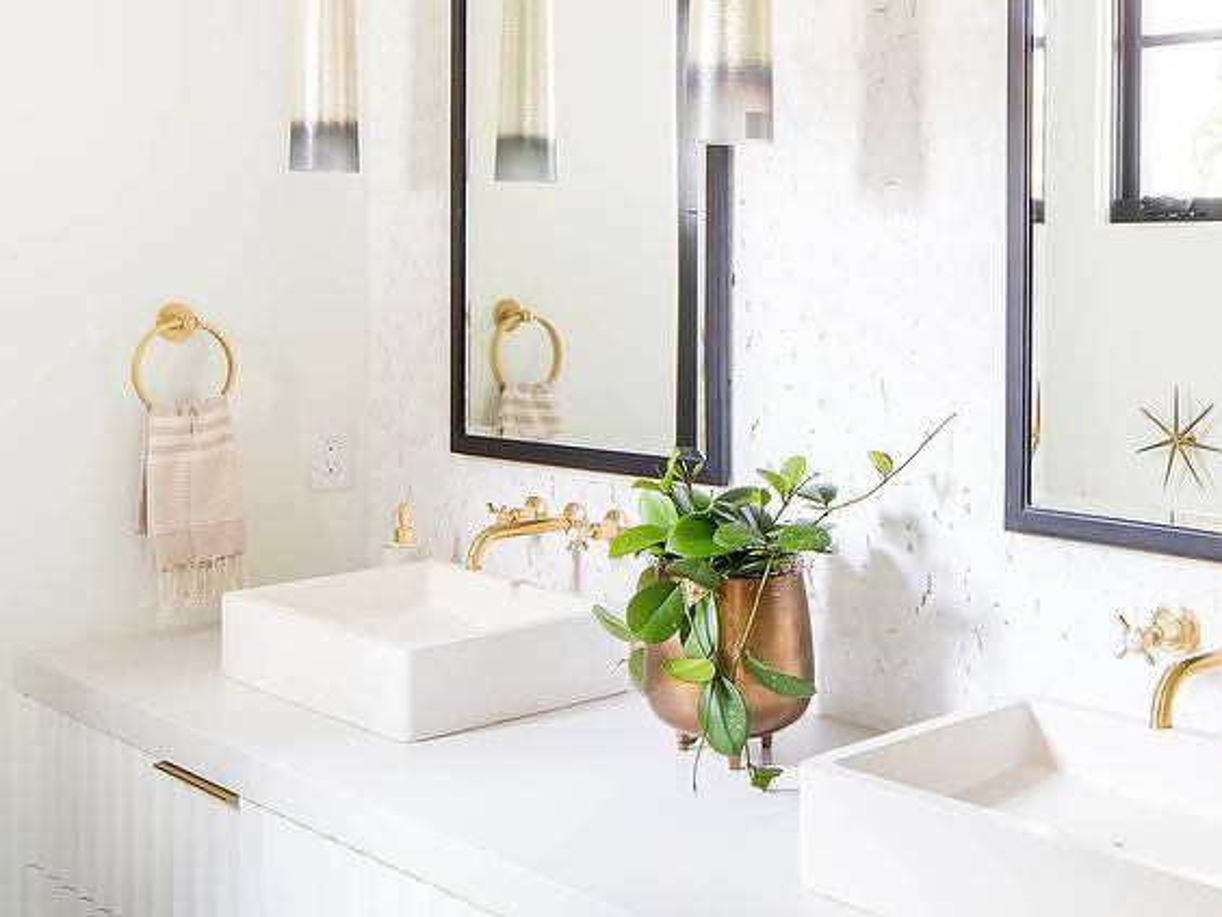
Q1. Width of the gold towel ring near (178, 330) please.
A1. That'd be about 0.14 metres.

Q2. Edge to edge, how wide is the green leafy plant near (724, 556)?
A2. Roughly 0.32 metres.

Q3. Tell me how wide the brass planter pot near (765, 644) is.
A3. Probably around 0.15 metres.

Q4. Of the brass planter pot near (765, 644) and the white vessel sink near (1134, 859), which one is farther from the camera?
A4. The brass planter pot, it's more distant.

